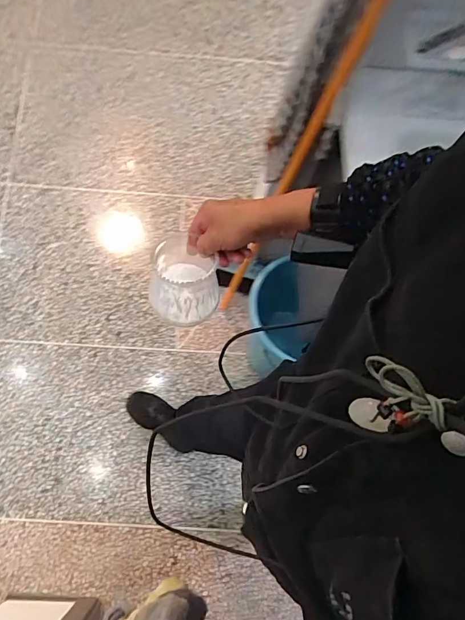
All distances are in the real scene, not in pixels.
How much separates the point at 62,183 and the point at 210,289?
1749 millimetres

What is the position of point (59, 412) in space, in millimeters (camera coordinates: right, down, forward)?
(-652, 387, 1474)

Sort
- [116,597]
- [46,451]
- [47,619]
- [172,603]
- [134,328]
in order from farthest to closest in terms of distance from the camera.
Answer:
1. [134,328]
2. [46,451]
3. [116,597]
4. [47,619]
5. [172,603]

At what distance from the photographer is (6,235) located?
1.92m

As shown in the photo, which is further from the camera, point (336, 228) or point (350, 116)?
point (350, 116)

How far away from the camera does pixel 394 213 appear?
13.51 inches

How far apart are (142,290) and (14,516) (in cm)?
100.7

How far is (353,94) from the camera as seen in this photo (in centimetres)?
122.8

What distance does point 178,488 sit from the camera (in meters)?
1.41

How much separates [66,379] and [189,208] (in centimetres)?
108.6

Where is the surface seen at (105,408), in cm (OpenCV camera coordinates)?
(-48.0, 37.1, 149.5)

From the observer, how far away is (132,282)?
181.0cm

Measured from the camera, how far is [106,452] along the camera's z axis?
4.673 feet

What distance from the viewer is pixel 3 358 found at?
1574 mm

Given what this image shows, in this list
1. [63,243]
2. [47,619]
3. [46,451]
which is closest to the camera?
[47,619]

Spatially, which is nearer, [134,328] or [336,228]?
[336,228]

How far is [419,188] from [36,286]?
1.71 m

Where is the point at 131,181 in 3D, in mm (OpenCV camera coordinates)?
(-518, -621, 2211)

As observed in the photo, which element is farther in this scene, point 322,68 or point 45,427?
point 45,427

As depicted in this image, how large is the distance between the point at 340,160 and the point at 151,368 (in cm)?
92.5

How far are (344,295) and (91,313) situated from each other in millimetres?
1497

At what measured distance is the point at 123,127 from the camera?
2572mm

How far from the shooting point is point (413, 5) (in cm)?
114.9
